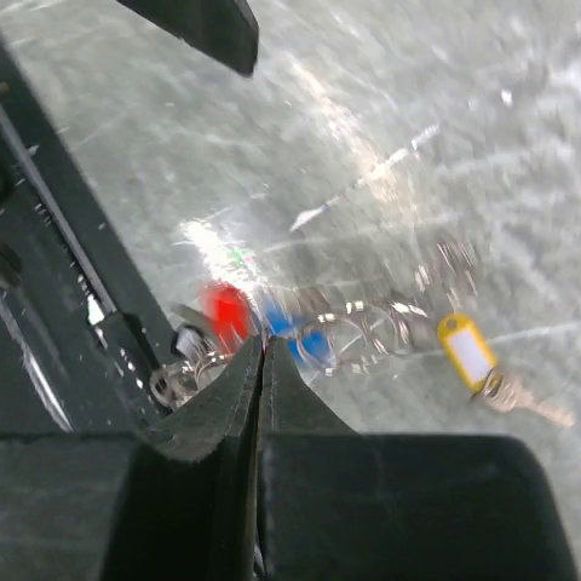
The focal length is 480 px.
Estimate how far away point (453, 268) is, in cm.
28.5
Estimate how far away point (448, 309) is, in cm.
28.4
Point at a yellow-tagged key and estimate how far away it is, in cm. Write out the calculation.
Pixel: (472, 357)
Edges: (447, 317), (485, 378)
Span in the image = √((485 - 447)² + (378 - 317)²) = 72 px
Real span ≈ 4.1 cm
Depth = focal length · real span / span in the image = 480 · 4.1 / 72 = 27.3 cm
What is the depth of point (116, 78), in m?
0.34
